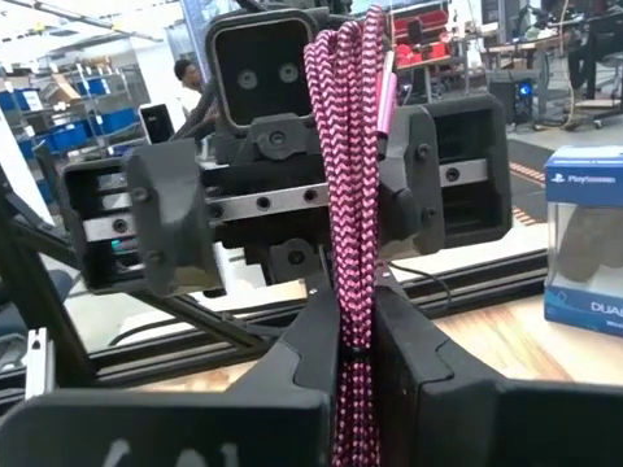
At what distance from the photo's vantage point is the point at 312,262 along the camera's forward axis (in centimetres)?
17.2

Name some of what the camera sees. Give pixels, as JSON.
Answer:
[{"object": "dark red cable", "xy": [351, 195]}]

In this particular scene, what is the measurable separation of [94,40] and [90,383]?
4.815m

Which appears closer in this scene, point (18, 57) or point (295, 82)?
point (295, 82)

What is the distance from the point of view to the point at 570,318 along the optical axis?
17.77 inches

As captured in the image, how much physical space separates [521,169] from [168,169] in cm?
350.5

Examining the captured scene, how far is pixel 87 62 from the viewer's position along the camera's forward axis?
4.324 m

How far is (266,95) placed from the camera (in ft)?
0.597

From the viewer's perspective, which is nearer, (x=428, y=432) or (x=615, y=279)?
(x=428, y=432)

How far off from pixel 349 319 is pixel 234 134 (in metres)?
0.112

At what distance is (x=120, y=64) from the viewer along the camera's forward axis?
4421 mm

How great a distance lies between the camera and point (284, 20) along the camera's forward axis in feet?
0.575

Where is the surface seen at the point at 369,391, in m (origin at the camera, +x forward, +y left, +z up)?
(0.091, -0.012, -0.034)

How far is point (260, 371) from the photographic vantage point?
0.063m

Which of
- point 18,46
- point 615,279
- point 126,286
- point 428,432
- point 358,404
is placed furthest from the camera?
point 18,46

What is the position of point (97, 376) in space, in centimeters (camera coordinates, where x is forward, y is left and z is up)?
(50.8, 26.4, -17.7)

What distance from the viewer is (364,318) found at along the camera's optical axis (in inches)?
3.65

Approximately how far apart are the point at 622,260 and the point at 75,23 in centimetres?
513.9
